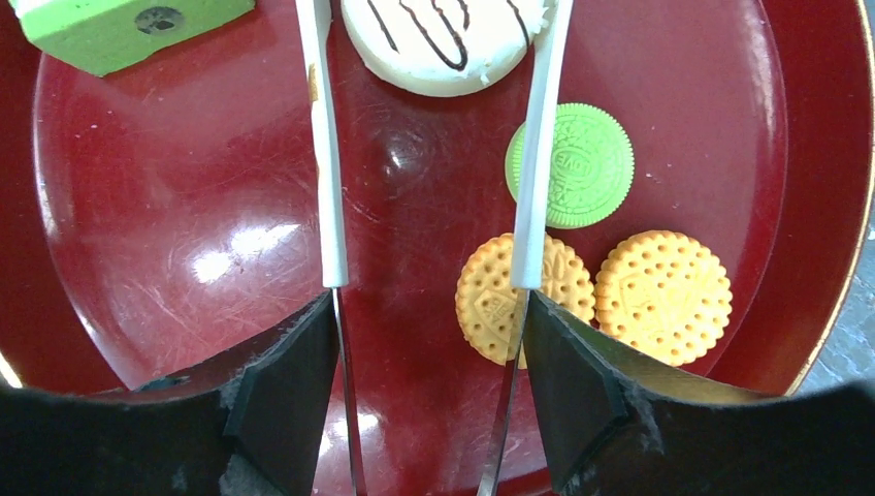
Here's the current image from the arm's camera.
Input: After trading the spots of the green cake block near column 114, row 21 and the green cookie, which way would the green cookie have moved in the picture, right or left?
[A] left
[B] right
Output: [A] left
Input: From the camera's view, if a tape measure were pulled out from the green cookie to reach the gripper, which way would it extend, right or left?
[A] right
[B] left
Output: [B] left
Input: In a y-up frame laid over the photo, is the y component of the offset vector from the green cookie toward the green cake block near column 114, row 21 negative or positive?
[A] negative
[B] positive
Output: [B] positive
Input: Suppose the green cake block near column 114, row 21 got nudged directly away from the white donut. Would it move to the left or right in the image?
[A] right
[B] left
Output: [B] left
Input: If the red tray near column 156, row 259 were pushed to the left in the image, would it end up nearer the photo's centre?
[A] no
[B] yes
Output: [A] no
